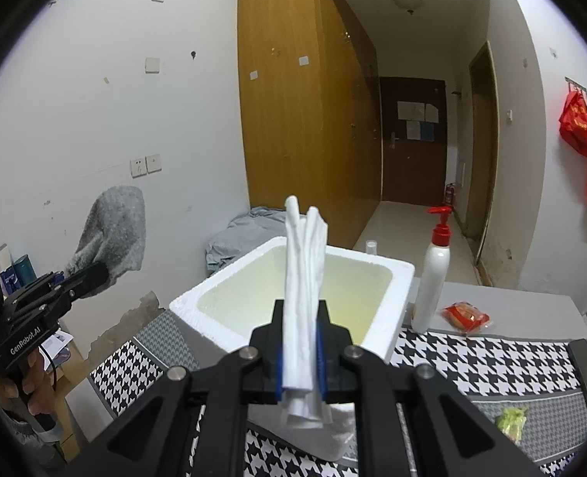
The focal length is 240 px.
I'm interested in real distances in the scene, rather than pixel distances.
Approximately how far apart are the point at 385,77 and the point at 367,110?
4.397 ft

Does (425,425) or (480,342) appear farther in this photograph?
(480,342)

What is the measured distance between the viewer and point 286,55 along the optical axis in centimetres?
113.0

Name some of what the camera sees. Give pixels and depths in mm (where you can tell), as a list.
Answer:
- green packet (512, 421)
- houndstooth-covered table (473, 361): 240 mm
- folded white cloth (303, 288): 109 mm
- white foam box (392, 303): 171 mm
- red snack packet (468, 315): 302 mm

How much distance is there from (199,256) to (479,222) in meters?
2.77

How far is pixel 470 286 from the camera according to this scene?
40.0cm

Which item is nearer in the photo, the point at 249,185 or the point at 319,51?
the point at 319,51

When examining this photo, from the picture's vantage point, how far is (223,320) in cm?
22.7

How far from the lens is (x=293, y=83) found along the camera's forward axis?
119.8cm

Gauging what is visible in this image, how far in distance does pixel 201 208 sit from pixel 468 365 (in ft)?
4.49

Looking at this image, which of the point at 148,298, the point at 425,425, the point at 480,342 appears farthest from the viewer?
the point at 148,298

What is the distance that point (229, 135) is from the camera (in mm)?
1393

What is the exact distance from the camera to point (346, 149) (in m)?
1.70

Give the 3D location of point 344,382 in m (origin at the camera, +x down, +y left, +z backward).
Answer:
(0.046, -0.016, -0.064)

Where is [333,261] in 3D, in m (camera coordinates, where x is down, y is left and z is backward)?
(0.025, -0.044, -0.259)

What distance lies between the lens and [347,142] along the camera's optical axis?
169.2 cm

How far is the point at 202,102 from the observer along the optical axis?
3.738ft

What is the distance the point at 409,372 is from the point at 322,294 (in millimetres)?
221
